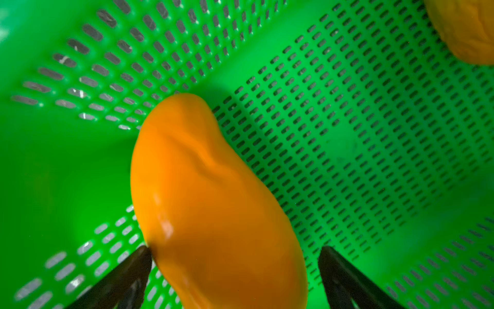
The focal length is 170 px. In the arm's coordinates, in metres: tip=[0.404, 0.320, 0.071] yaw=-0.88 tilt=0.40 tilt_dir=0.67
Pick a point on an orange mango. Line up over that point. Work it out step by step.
Orange mango: at (222, 241)
Going straight down, the gripper lands at: (239, 253)
Offset right in the image ~ -0.009 m
Offset up in the image ~ 0.009 m
Image right, in the arm's axes = (cos(yaw), sin(yaw)) = (cos(-0.88), sin(-0.88)) = (0.637, -0.771)
Image up, in the arm's axes = (-sin(yaw), cos(yaw)) = (0.771, 0.637)
Move = offset right * image right + offset up * image up = -0.009 * (0.637, -0.771) + 0.009 * (0.771, 0.637) = (0.001, 0.013) m
Target = tip + move = (0.404, 0.320) + (0.001, 0.013) = (0.405, 0.333) m
Length of the move = sqrt(0.001**2 + 0.013**2) = 0.013 m
Lined up to begin with (within 0.02 m)? 0.013 < 0.02, so yes
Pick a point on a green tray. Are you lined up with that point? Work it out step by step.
Green tray: at (354, 114)
Going straight down, the gripper lands at: (239, 253)
Offset right in the image ~ 0.095 m
Offset up in the image ~ 0.081 m
Image right, in the arm's axes = (cos(yaw), sin(yaw)) = (cos(-0.88), sin(-0.88)) = (0.637, -0.771)
Image up, in the arm's axes = (-sin(yaw), cos(yaw)) = (0.771, 0.637)
Move = offset right * image right + offset up * image up = 0.095 * (0.637, -0.771) + 0.081 * (0.771, 0.637) = (0.123, -0.022) m
Target = tip + move = (0.404, 0.320) + (0.123, -0.022) = (0.527, 0.298) m
Length of the move = sqrt(0.123**2 + (-0.022)**2) = 0.125 m
Lined up (within 0.02 m)? 0.125 >= 0.02, so no
